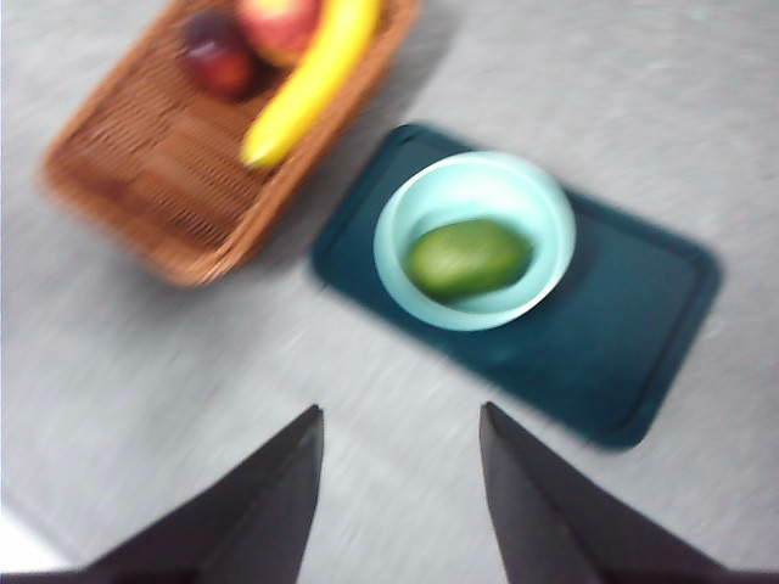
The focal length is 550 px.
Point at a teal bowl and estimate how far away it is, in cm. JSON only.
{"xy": [475, 185], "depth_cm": 37.8}
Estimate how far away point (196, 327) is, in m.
0.424
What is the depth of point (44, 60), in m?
0.541
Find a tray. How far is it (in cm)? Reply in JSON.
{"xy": [597, 353], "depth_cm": 36.9}
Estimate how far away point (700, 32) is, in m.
0.439
